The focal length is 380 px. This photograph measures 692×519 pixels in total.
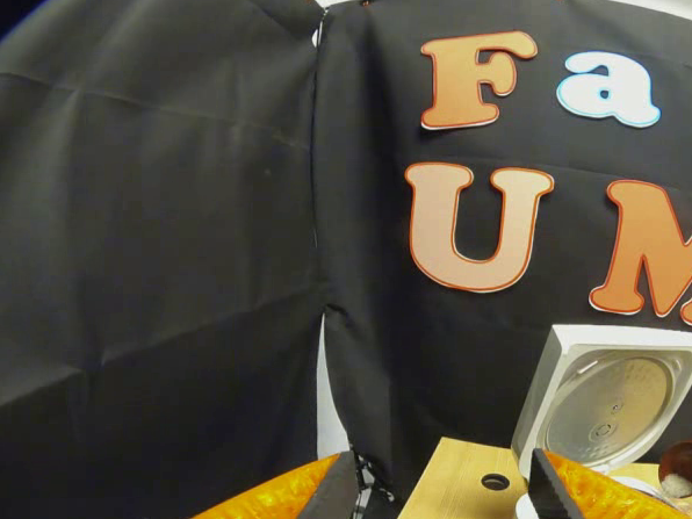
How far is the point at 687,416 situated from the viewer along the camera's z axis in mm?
486

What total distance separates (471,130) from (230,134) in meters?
0.509

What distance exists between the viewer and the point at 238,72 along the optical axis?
0.674 meters

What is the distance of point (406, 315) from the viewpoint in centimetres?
90.2

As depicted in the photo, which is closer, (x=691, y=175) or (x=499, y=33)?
(x=691, y=175)

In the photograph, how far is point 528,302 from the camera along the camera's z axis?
70.3 centimetres

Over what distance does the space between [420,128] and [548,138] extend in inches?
11.65

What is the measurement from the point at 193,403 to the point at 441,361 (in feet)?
1.889

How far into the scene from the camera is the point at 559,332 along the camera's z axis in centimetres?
31.7

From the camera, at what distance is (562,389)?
0.308 metres

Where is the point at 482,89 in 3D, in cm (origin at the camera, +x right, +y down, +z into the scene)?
(28.2, -45.7, 73.6)

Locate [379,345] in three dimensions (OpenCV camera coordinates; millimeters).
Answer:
(84, 260, 963)

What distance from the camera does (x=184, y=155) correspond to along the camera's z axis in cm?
57.4

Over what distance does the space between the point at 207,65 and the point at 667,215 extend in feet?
3.153

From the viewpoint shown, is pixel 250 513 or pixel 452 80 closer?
pixel 250 513

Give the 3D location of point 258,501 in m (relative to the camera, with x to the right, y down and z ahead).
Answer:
(-0.036, 0.089, 0.099)

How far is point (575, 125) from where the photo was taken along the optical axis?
0.631 meters

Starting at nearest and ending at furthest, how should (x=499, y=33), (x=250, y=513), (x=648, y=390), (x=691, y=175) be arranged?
(x=250, y=513) → (x=648, y=390) → (x=691, y=175) → (x=499, y=33)

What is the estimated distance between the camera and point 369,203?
919 mm

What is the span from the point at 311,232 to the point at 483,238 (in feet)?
1.407

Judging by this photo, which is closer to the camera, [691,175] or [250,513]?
[250,513]

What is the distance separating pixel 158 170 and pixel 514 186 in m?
0.672

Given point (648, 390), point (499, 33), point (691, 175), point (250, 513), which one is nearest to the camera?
point (250, 513)
